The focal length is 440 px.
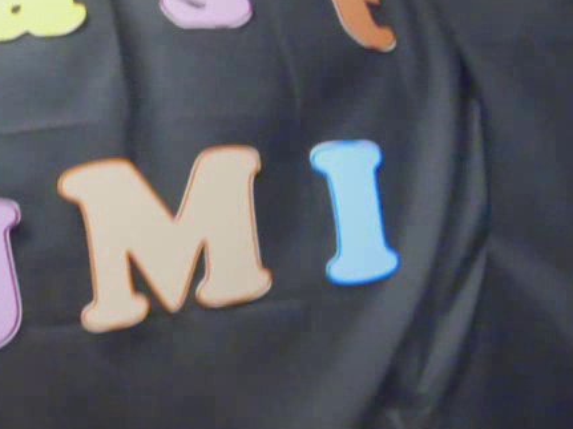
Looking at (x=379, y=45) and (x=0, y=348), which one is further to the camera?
(x=379, y=45)

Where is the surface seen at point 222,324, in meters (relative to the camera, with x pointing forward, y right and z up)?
(0.761, -0.110, -0.226)

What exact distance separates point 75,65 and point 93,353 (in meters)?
0.597

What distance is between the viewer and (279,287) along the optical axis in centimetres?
81.2

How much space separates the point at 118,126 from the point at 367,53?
2.009 feet

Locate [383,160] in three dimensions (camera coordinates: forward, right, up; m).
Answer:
(0.929, 0.219, 0.136)

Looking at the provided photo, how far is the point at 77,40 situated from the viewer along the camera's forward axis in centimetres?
67.6

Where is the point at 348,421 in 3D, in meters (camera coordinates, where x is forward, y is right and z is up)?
(0.888, 0.184, -0.500)

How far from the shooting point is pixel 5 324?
1.971 ft

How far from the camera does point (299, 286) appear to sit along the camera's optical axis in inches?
32.72

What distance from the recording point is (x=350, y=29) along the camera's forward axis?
936mm

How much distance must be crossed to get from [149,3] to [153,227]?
19.69 inches

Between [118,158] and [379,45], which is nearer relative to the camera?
[118,158]

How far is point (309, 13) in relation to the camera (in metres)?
0.889

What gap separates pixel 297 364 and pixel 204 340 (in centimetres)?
21.0

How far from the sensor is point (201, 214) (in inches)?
29.33

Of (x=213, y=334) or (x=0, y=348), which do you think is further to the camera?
(x=213, y=334)

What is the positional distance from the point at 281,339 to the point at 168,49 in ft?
2.126

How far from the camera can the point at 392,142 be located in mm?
951

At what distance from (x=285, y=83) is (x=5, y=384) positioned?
0.845 m

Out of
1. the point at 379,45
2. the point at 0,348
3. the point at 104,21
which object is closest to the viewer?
the point at 0,348

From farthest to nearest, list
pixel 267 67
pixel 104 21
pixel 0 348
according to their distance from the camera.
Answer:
pixel 267 67 > pixel 104 21 > pixel 0 348

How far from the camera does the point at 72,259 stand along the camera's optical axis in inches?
25.81
